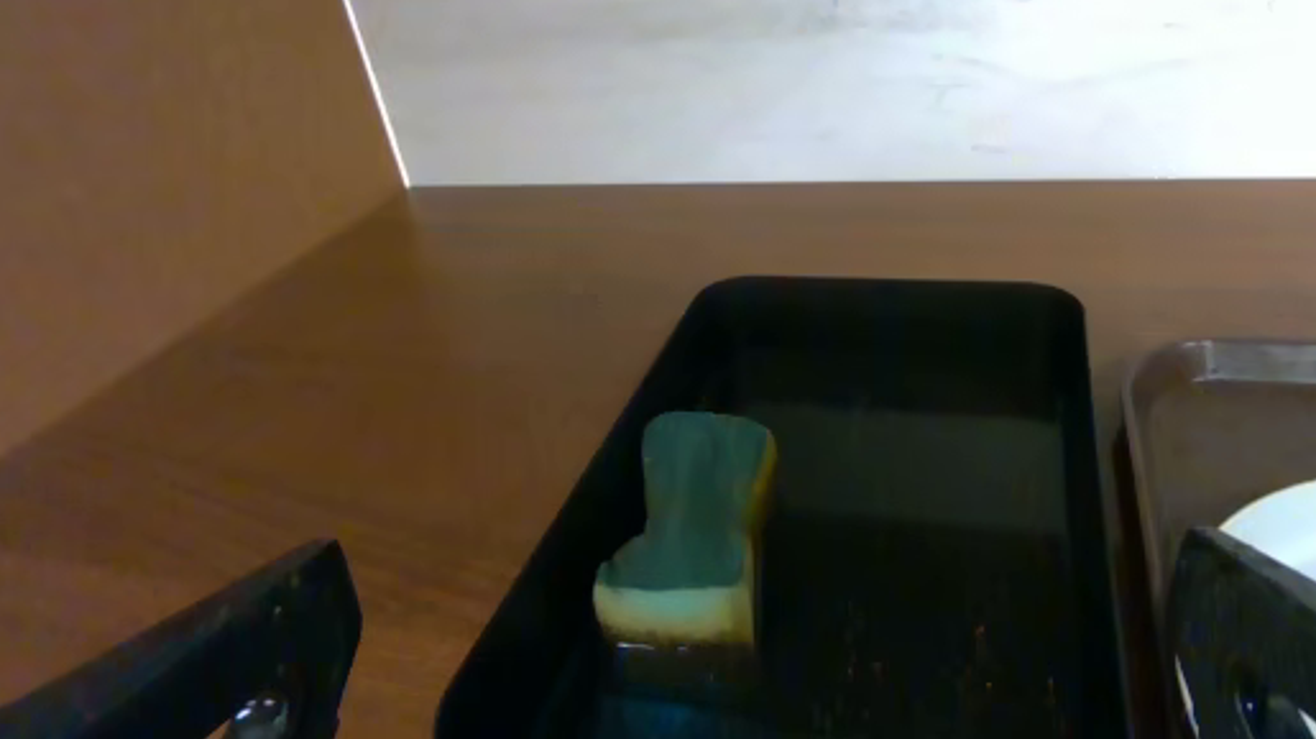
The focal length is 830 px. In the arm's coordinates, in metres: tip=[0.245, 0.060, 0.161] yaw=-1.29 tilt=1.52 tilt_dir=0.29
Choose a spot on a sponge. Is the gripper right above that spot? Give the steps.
Sponge: pixel (673, 594)
Where the gripper would land: below the image
Gap right in the image ≈ -0.048 m
Gap up in the image ≈ 0.125 m
Image right, in the arm's axes = (cos(yaw), sin(yaw)) = (cos(-1.29), sin(-1.29)) = (0.277, -0.961)
Image up, in the arm's axes = (-sin(yaw), cos(yaw)) = (0.961, 0.277)
Move = gap right × image right + gap up × image up = -0.048 × (0.277, -0.961) + 0.125 × (0.961, 0.277) = (0.107, 0.081) m
Target = tip + move = (0.245, 0.060) + (0.107, 0.081) = (0.352, 0.141) m
Length of the move = √(0.107² + 0.081²) = 0.134 m
Lined up (within 0.02 m)? 0.134 ≥ 0.02, so no
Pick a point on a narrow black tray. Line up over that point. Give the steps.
Narrow black tray: pixel (939, 632)
Where the gripper would land: below the image
Gap right in the image ≈ 0.039 m
Gap up in the image ≈ 0.125 m
Image right, in the arm's axes = (cos(yaw), sin(yaw)) = (cos(-1.29), sin(-1.29)) = (0.277, -0.961)
Image up, in the arm's axes = (-sin(yaw), cos(yaw)) = (0.961, 0.277)
Move = gap right × image right + gap up × image up = 0.039 × (0.277, -0.961) + 0.125 × (0.961, 0.277) = (0.131, -0.003) m
Target = tip + move = (0.245, 0.060) + (0.131, -0.003) = (0.376, 0.057) m
Length of the move = √(0.131² + (-0.003)²) = 0.131 m
Lined up before moving (within 0.02 m)? 0.131 ≥ 0.02, so no
